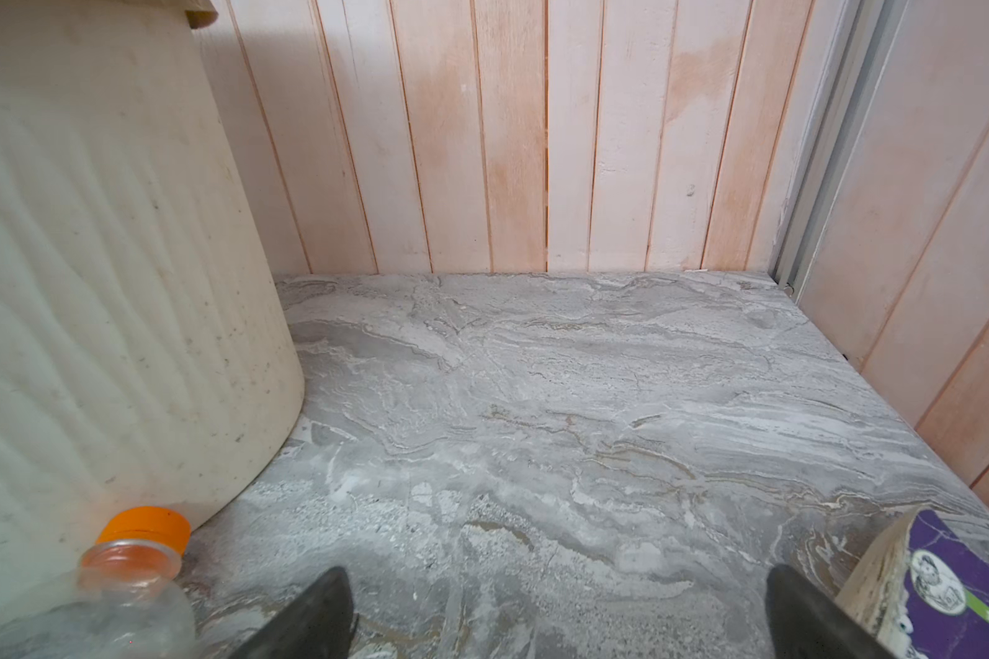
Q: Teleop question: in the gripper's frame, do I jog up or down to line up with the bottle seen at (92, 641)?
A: down
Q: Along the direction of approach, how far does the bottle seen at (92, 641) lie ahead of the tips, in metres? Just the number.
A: 0.049
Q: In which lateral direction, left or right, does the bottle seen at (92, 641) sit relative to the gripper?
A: left
